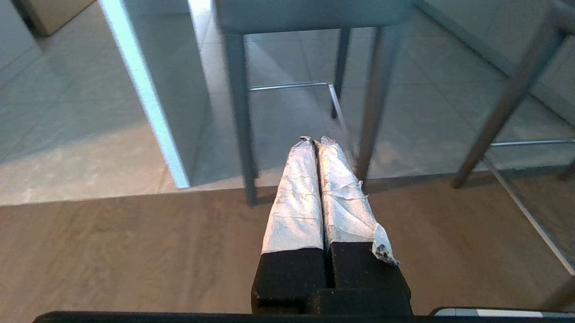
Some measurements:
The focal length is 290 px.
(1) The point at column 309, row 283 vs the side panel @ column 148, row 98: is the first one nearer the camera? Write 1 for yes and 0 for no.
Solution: 1
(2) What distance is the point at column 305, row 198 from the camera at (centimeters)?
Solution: It's 9.4 cm away.
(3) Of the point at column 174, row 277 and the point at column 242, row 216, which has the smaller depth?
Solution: The point at column 174, row 277, by the look of it.
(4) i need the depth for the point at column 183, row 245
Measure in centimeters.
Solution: Around 83.7 cm.
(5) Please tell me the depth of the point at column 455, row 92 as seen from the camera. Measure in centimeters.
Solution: Around 140.1 cm.
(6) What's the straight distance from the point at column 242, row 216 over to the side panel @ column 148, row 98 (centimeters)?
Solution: Best guess: 42.7 cm.
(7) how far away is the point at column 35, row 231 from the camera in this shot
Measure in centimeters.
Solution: The depth is 87.4 cm.
